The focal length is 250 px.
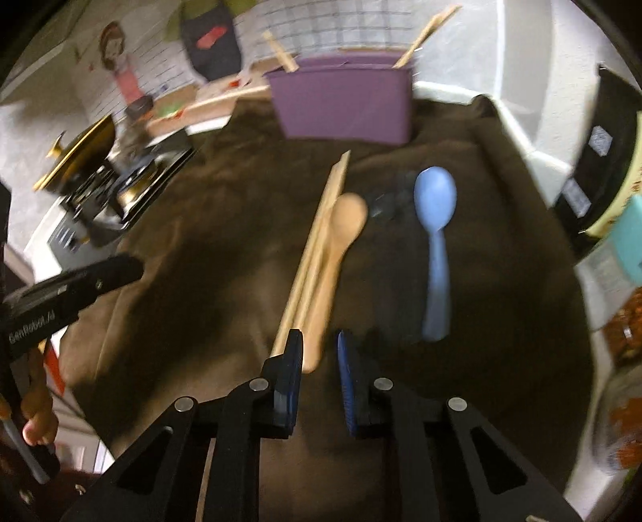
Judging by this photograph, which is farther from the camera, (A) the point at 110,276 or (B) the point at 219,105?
(B) the point at 219,105

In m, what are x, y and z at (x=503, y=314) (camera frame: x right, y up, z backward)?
(0.127, -0.029, -0.134)

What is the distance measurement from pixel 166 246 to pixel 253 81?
399 mm

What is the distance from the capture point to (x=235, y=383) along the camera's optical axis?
14.5 centimetres

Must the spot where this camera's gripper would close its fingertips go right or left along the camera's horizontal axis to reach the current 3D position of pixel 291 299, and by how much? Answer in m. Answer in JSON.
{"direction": "left", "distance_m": 0.020}

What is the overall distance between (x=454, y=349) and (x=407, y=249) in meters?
0.082

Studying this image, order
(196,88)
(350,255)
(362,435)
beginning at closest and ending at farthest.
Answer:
(362,435), (350,255), (196,88)

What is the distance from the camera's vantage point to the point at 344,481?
0.102m

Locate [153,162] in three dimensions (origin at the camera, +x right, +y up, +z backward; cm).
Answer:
(-30.0, 19.9, -34.1)

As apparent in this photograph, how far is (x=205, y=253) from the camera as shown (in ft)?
0.711

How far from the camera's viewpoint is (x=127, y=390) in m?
0.149

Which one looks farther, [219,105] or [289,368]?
[219,105]

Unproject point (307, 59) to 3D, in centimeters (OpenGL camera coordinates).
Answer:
(-1.7, 30.2, -25.3)

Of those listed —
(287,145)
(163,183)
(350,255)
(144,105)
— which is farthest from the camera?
(144,105)

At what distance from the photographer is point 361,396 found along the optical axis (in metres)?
0.074

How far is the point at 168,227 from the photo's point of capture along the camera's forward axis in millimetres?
253

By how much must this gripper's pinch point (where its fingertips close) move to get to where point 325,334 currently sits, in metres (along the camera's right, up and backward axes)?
(0.003, -0.003, -0.026)

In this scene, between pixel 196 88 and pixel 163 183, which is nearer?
pixel 163 183

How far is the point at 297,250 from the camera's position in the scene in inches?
7.70

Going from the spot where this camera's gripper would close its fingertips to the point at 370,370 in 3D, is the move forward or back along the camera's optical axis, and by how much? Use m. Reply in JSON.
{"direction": "back", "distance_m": 0.043}

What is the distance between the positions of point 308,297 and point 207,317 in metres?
0.083

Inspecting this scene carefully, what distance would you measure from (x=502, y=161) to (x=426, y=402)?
23.5 centimetres

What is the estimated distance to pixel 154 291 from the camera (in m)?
0.203

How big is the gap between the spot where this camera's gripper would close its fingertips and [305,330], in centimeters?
2.8

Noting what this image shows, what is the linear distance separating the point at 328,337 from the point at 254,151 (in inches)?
10.77

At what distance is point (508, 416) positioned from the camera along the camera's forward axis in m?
0.097

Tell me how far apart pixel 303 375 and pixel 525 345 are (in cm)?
14.9
